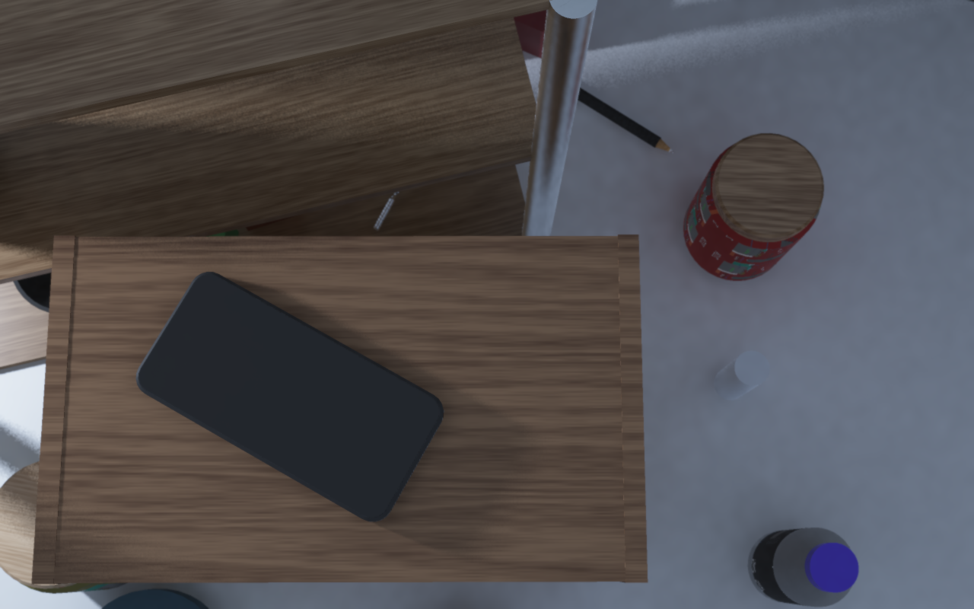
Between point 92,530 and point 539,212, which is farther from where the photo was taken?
point 539,212

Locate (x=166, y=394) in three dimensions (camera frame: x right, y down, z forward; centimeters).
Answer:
(-15.6, 4.4, 62.4)

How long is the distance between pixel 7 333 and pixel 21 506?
181 mm

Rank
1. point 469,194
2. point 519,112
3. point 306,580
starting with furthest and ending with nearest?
1. point 469,194
2. point 519,112
3. point 306,580

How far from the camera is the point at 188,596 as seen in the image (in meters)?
0.91

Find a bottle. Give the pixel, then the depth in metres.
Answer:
[803, 566], 0.805 metres

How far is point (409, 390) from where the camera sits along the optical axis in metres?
0.62

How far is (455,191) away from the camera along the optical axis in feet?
3.17

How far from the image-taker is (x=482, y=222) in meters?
0.96

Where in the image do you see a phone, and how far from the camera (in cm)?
(291,396), 62.4 cm

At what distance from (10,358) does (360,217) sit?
0.28 m

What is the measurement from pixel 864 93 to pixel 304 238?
0.53m

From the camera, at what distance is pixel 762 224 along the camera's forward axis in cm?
84.2

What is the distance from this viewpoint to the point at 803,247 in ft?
3.18

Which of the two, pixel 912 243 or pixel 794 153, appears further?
pixel 912 243

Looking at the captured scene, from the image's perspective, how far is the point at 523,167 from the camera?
3.217 feet

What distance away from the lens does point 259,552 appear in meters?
0.62

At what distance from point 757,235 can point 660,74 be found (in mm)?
207

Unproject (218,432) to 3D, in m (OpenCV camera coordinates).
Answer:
(-0.130, 0.062, 0.621)
